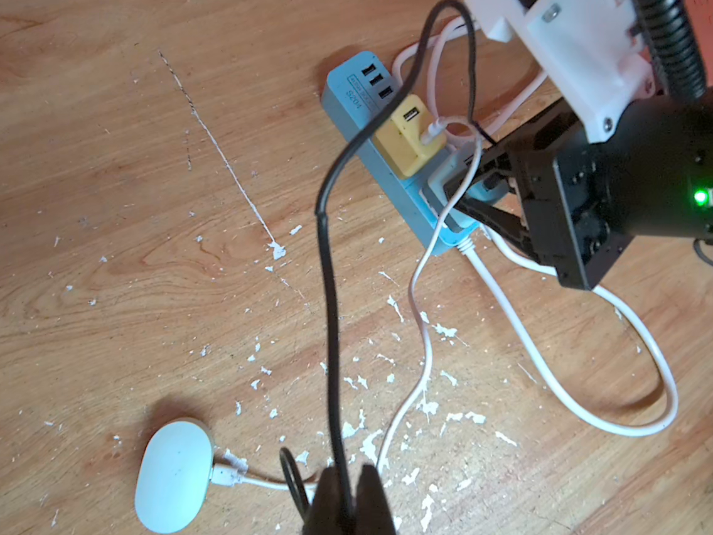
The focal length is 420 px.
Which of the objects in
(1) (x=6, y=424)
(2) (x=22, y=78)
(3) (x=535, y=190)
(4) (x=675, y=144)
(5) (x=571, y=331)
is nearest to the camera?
(4) (x=675, y=144)

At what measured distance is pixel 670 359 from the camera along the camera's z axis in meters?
0.38

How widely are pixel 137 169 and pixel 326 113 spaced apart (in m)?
0.15

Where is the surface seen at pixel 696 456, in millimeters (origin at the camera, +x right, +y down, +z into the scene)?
(288, 149, 372)

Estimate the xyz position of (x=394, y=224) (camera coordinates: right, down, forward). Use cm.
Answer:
(3.1, -3.4, 34.6)

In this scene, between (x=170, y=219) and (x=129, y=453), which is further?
(x=170, y=219)

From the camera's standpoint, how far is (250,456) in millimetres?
294

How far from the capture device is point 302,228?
32.8 cm

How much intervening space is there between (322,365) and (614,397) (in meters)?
0.25

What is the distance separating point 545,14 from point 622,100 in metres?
0.05

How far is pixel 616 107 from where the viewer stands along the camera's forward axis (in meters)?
0.18

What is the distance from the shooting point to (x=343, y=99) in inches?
12.62

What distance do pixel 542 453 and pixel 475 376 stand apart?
0.08 meters

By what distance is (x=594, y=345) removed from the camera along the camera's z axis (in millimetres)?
367

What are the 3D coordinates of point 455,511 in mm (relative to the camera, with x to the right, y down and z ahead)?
(72, 166, 319)

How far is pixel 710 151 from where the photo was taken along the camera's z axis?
0.16 meters

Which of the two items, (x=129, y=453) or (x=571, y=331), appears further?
(x=571, y=331)

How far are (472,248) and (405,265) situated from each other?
0.06 m

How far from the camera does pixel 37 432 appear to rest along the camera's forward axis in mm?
268

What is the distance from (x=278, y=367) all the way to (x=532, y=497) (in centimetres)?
21.5

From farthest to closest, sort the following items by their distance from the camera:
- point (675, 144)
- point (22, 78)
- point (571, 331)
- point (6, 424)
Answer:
1. point (571, 331)
2. point (22, 78)
3. point (6, 424)
4. point (675, 144)

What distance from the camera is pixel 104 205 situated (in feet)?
0.98

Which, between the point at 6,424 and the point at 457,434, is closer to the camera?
the point at 6,424
